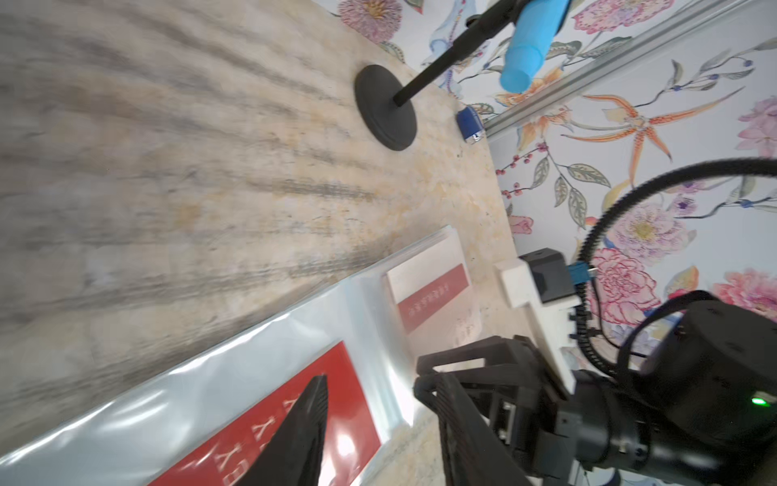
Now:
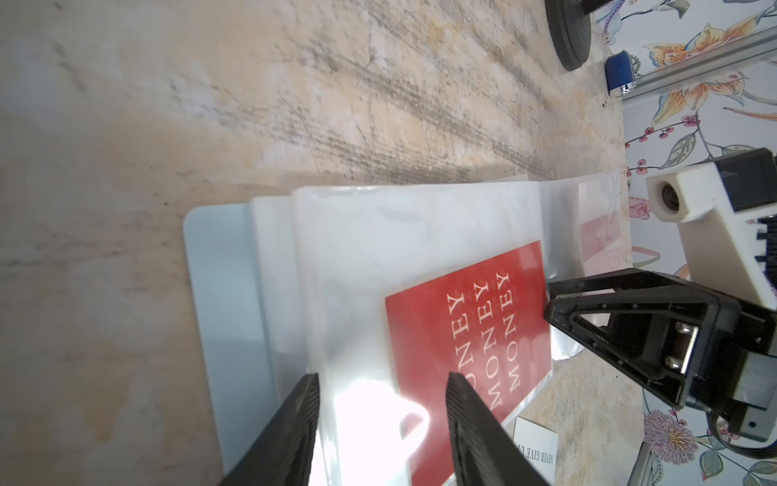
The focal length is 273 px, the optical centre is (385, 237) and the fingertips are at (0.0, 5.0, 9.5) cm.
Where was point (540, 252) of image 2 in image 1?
[345, 348]
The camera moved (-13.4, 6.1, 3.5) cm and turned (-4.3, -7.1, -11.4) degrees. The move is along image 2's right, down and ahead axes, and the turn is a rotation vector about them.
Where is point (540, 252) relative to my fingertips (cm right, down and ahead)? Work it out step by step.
Same point in image 1: (345, 348)
Lens distortion: small
With the camera's turn undone = (345, 348) rotated by (4.3, 7.1, 11.4) degrees = (361, 317)
Shift in x = 361 − 540 = -179 px
Pixels from centre = 361 − 385 = -24 px
Depth = (focal length × move right − pixels from centre × move ahead) ÷ shift = (273 × (-13.4) − (-24) × 3.5) ÷ (-179) = (-3658.2 − (-84)) ÷ (-179) = -3574.2 ÷ (-179) = 20.0 cm
Right of the camera = (x − centre x) × depth ÷ focal length = (540 − 385) × 20.0 ÷ 273 = 11.4 cm
Down from the camera = (y − centre y) × depth ÷ focal length = (252 − 237) × 20.0 ÷ 273 = 1.1 cm
From the fingertips = (right, down, depth) − fingertips = (11.4, 1.1, 20.0) − (0.0, 5.0, 9.5) = (11.4, -3.9, 10.5) cm
Between the fingers? no
